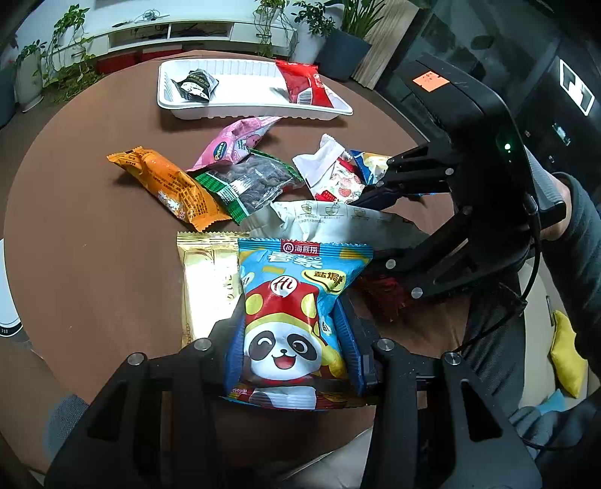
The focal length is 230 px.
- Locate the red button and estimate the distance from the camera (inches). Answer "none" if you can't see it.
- none
- Of pixel (x=369, y=381) and pixel (x=418, y=122), which has the smaller depth?
- pixel (x=369, y=381)
- What is the direct line distance between pixel (x=337, y=206) and the strawberry-print bag at (x=334, y=177)? Answer "none" if you can't see it.
- about 3.6 inches
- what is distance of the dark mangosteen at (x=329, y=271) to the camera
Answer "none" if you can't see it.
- none
- is there a pink bag here
- yes
- Pixel (x=332, y=116) and the orange bar at (x=169, y=184): which one is nearer to the camera? Answer "none" if you can't see it.
- the orange bar at (x=169, y=184)
- Camera-to-panda at (x=289, y=301) range? Answer "none" if you can't see it.
- about 4.0 inches
